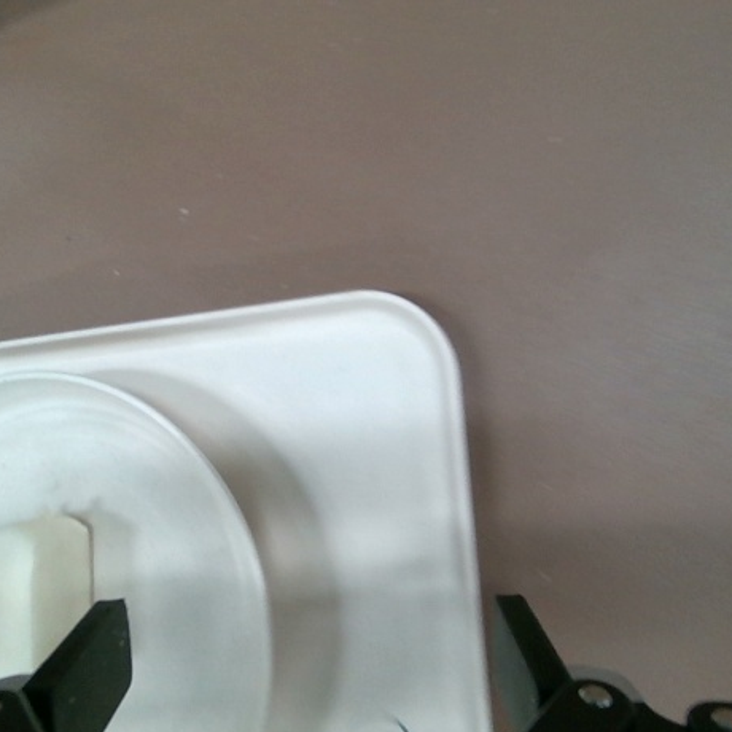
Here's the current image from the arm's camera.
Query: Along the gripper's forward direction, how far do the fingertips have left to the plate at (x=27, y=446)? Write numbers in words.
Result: eleven centimetres
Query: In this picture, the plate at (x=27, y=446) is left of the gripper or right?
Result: left
